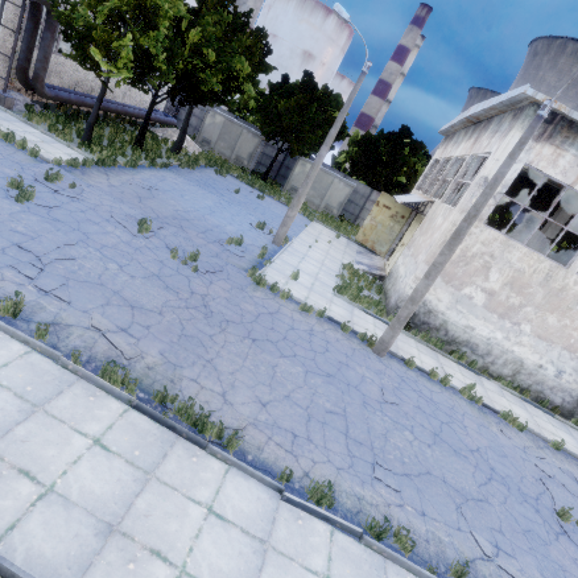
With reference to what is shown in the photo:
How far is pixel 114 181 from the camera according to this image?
694 inches

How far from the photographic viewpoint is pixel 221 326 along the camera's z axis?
11203mm

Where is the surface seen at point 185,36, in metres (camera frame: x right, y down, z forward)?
(-5.12, -12.35, 20.60)

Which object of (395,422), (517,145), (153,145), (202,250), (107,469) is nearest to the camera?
(107,469)

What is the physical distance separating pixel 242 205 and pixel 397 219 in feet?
36.9

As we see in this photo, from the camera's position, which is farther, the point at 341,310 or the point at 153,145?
the point at 153,145

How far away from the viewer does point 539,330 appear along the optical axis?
714 inches

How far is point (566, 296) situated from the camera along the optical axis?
17.6 m

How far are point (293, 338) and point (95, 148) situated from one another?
14.5m

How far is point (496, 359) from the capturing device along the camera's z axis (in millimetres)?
18769

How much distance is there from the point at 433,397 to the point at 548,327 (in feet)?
24.7

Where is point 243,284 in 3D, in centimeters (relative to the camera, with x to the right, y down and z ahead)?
(-161, -15, 1456)

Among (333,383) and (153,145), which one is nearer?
(333,383)

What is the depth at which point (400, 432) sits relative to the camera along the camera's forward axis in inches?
432

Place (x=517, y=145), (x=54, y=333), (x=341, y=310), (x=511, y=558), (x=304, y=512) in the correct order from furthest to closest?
(x=341, y=310) > (x=517, y=145) > (x=511, y=558) > (x=54, y=333) > (x=304, y=512)

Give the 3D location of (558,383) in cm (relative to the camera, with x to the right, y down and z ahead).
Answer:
(1145, 405, 1859)

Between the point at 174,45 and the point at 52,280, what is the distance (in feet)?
52.5

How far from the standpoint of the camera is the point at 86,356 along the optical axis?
7700 mm

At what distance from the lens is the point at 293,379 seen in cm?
1066

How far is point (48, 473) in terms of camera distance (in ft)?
17.9

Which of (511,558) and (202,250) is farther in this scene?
(202,250)

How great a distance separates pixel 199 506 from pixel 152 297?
592 centimetres

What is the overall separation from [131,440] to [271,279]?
10373 mm
